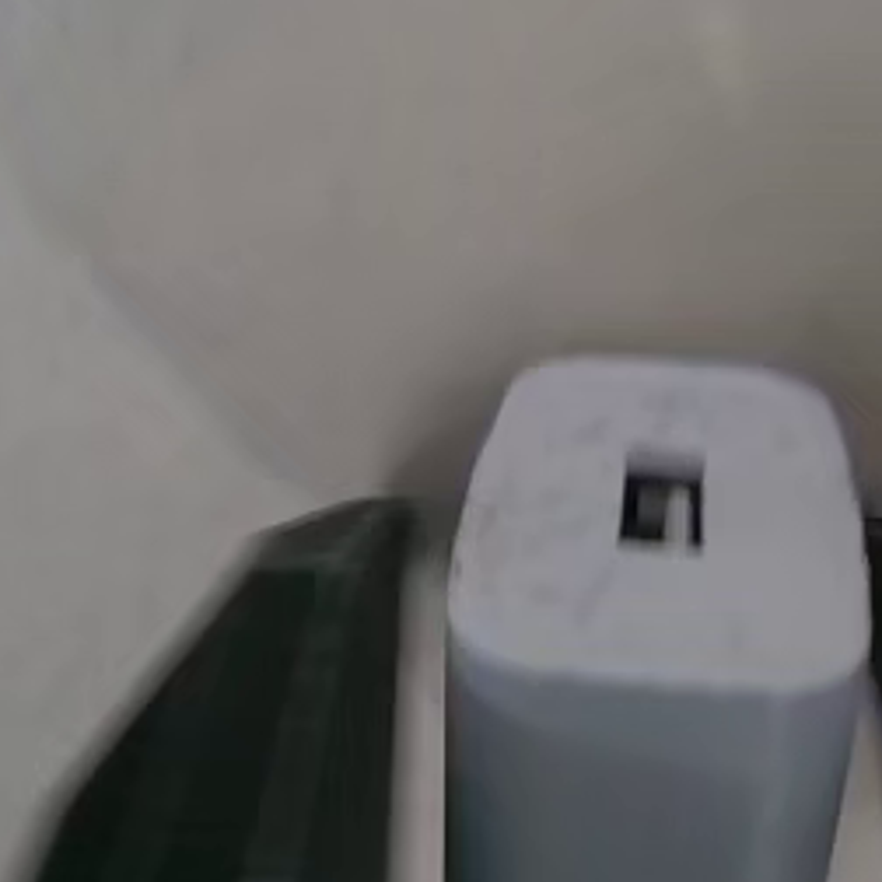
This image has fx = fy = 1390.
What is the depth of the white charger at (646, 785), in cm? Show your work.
Real span ~ 2.4 cm
Edge pixels: (446, 785), (845, 785)
Span in the image = 845 - 446 = 399 px
Distance = focal length * real span / span in the image = 1390 * 2.4 / 399 = 8.4 cm
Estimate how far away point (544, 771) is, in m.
0.081
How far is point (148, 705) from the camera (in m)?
0.073
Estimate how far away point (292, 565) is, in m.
0.084
